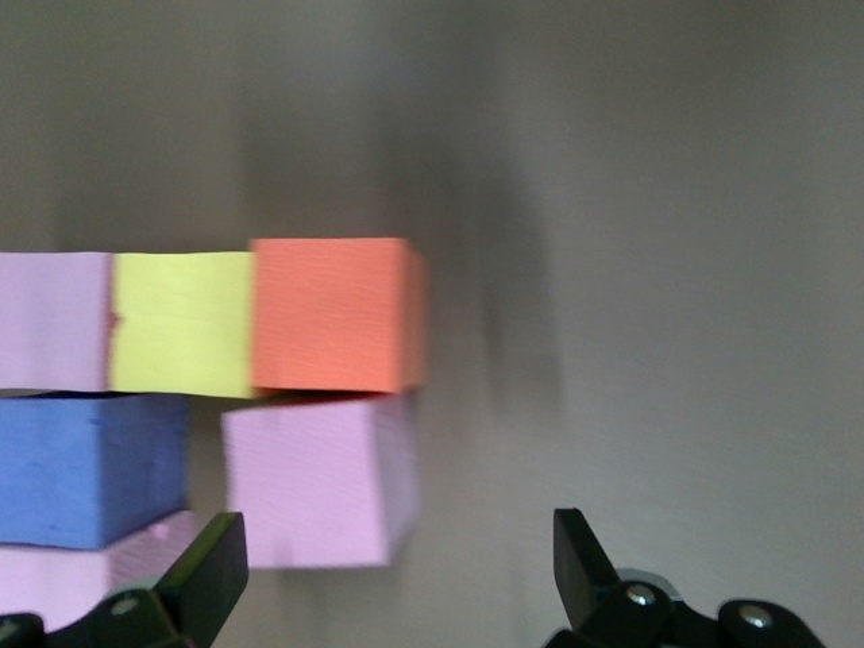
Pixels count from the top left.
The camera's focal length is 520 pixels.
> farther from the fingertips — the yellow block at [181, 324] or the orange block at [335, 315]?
the yellow block
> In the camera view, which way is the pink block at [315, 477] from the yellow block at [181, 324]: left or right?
right
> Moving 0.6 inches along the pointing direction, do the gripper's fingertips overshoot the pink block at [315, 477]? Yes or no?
no
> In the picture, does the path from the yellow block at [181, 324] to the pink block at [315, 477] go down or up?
down
